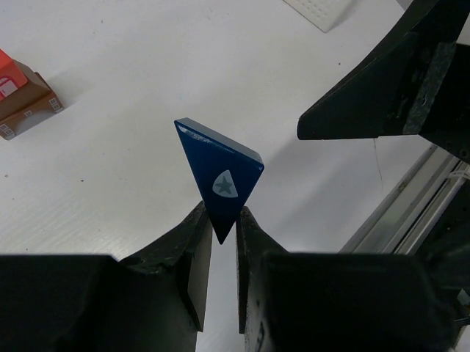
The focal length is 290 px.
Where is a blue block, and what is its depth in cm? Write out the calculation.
Location: (228, 169)
Edges: (197, 182), (261, 159)
Size in pixels = sqrt((261 - 197)^2 + (182 - 159)^2) = 68 px
Actual size ≈ 2.9 cm
Distance = focal length * actual size / size in pixels = 290 * 2.9 / 68 = 12.4 cm
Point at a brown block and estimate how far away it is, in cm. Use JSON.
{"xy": [40, 110], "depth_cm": 26.6}
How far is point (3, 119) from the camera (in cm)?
24.5
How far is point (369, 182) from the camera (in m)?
0.37
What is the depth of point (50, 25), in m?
0.31
